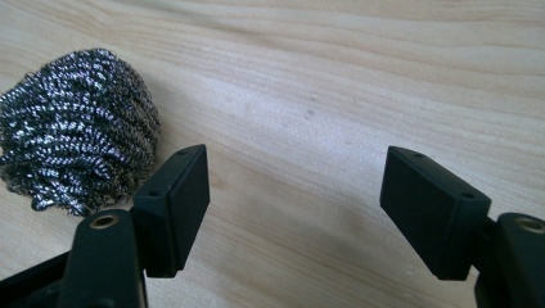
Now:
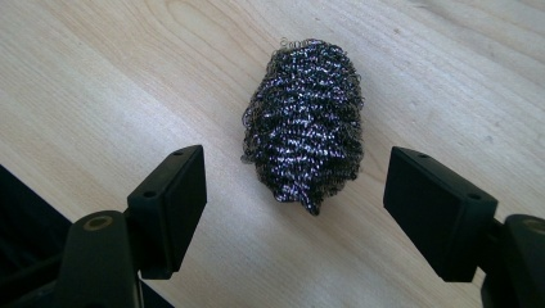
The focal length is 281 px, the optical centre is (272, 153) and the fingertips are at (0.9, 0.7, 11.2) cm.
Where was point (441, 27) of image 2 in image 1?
[236, 38]
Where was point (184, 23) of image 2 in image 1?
out of view
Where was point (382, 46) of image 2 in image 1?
[188, 64]
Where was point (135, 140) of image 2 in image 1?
out of view
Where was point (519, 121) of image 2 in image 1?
[331, 91]
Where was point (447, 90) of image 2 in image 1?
[256, 82]
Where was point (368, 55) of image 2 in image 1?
[177, 73]
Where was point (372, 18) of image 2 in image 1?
[175, 46]
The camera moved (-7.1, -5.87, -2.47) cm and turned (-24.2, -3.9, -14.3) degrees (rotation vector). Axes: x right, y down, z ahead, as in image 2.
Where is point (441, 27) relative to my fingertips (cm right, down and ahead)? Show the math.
Match in image 1: (236, 38)
Lens distortion: small
Without the rotation = (236, 38) rotated by (24.2, 3.9, 14.3) degrees = (304, -146)
Disparity in y = -146 - 27 = -173 px
Pixels from centre = -146 - 153 = -299 px
Depth = (focal length * move down - pixels from centre * move ahead) / disparity = (281 * (-5.87) - (-299) * (-2.47)) / (-173) = (-1649.47 - 738.53) / (-173) = -2388 / (-173) = 13.8 cm
Right of the camera: about 8.4 cm
Down from the camera: about -6.3 cm
Offset = (right, down, depth) - fingertips = (8.4, -6.3, 13.8) - (0.9, 0.7, 11.2) = (7.5, -7.0, 2.6) cm
Between the fingers? no
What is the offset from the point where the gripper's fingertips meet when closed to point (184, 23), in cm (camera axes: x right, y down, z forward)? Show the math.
Match in image 1: out of view, so can't triangulate
Estimated depth: about 15.1 cm
Right of the camera = (x - centre x) * depth / focal length = (184 - 272) * 15.1 / 281 = -4.7 cm
Down from the camera = (y - centre y) * depth / focal length = (23 - 153) * 15.1 / 281 = -7.0 cm
Offset = (right, down, depth) - fingertips = (-4.7, -7.0, 15.1) - (0.9, 0.7, 11.2) = (-5.6, -7.7, 3.9) cm
Between the fingers? no
